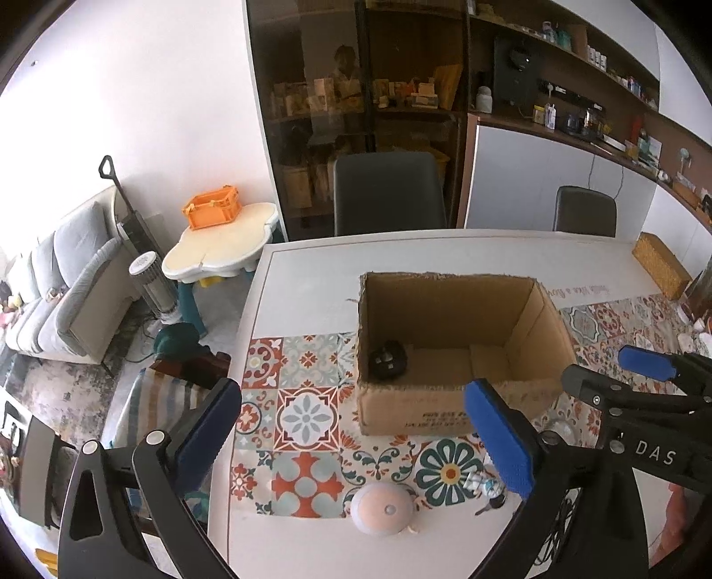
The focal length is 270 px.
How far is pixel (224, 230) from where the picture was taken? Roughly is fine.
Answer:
1257 mm.
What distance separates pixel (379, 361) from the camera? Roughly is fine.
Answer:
363 mm.
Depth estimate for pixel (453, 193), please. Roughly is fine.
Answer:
1173 mm.
